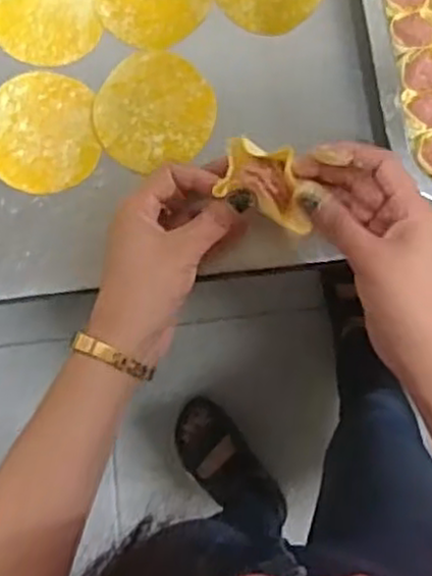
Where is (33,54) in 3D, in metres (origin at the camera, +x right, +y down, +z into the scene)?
(-0.128, -0.163, 0.498)

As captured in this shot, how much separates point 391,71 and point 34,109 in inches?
9.57

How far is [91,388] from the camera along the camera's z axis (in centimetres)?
40.0

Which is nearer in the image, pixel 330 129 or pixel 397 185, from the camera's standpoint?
pixel 397 185

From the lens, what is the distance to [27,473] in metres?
0.38

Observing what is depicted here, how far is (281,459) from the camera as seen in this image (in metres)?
1.29

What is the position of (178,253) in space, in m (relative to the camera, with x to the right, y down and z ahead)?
(-0.021, -0.022, 0.425)

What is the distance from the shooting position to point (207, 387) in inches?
52.28

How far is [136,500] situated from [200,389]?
0.650 ft

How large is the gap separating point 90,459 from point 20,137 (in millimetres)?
223

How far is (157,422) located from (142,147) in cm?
87.9

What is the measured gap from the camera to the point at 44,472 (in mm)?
383

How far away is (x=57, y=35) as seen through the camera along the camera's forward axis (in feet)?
1.63

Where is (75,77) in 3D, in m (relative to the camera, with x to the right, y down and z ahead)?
(-0.098, -0.146, 0.498)

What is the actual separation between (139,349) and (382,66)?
229mm

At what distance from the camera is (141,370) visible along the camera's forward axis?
0.42 m

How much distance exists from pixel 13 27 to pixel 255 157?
206mm

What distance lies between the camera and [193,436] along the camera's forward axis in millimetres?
1256

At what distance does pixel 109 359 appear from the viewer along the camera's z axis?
0.41m
